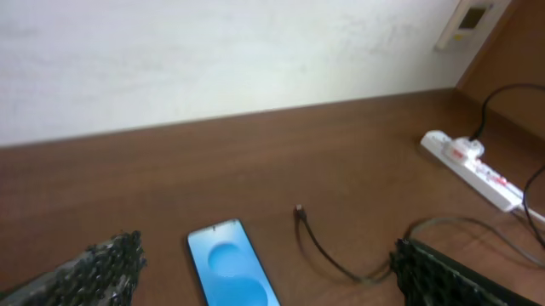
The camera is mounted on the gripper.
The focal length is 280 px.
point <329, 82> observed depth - 64.6 cm
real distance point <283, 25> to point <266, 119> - 18.9 cm
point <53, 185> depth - 38.4 cm
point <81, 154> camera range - 43.4 cm
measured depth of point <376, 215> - 44.6 cm
